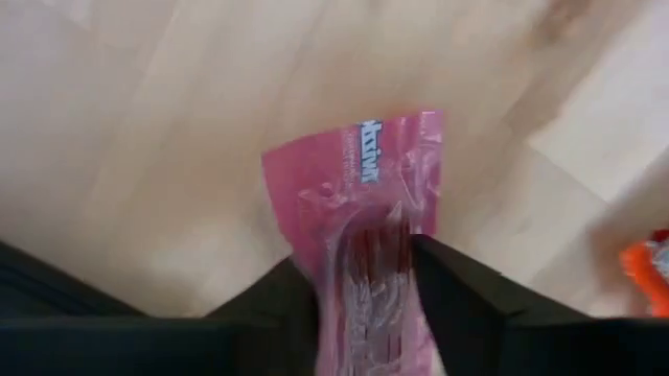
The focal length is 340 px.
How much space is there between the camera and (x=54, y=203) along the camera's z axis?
0.113 metres

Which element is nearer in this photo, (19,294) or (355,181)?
(355,181)

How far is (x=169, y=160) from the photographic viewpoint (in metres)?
0.107

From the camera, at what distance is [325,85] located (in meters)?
0.098

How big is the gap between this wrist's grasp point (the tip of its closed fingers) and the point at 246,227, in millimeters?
42

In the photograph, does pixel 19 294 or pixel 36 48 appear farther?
pixel 19 294

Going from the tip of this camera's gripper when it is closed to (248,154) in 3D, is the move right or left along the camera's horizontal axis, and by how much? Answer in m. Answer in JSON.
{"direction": "left", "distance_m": 0.038}

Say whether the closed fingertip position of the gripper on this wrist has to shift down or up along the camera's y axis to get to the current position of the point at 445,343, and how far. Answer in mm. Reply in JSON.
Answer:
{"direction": "down", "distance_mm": 17}

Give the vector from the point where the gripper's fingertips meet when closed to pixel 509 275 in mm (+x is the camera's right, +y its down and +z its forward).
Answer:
(50, 11, 9)

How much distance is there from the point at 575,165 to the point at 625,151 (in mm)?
15

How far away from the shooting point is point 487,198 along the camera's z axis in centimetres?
10.9

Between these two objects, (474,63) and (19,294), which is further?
(19,294)

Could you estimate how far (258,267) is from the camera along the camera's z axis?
12.0 centimetres

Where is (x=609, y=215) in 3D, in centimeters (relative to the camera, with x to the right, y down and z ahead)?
(9.0, 0.8, 11.0)

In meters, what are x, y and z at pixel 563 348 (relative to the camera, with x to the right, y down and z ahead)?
(0.030, 0.021, 0.045)

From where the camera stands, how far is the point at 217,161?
0.349ft

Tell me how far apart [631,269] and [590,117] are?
0.169 feet

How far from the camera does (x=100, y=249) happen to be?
0.389 feet

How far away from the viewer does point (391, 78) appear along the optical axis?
97mm

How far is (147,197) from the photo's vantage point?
0.365 feet

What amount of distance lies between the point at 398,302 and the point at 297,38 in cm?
8.4

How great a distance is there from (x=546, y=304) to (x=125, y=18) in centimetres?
12.2

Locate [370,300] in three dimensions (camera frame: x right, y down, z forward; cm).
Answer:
(1.0, 3.3, 10.2)

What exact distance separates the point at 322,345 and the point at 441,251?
44mm

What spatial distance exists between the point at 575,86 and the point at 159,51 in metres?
0.119
